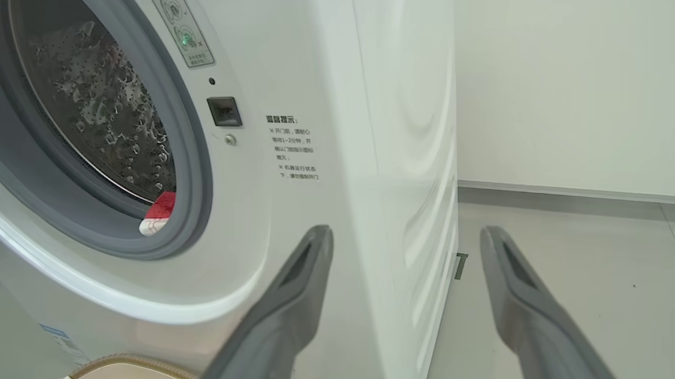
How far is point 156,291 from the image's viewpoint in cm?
46.4

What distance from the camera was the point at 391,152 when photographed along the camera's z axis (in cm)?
33.7

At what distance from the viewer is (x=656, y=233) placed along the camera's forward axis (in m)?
0.737

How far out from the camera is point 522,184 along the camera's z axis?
2.792 feet

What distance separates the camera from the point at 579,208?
869mm

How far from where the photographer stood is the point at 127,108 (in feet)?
1.619

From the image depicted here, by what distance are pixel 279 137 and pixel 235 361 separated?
20.5cm

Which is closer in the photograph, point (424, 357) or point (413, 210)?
point (413, 210)

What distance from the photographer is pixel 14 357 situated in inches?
30.37

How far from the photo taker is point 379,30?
0.977 feet

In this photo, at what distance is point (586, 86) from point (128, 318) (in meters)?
0.861

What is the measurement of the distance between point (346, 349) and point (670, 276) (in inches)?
27.17

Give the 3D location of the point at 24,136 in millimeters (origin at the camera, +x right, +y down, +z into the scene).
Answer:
(-364, -60, 483)

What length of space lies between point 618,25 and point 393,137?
1.942 feet

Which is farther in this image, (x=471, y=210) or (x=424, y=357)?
(x=471, y=210)

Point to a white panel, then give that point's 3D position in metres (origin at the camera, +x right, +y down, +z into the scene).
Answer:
[630,42], at (0.529, -0.272, 0.637)

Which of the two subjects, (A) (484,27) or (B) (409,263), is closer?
(B) (409,263)

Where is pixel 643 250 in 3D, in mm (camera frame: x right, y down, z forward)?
(643, 123, 701)
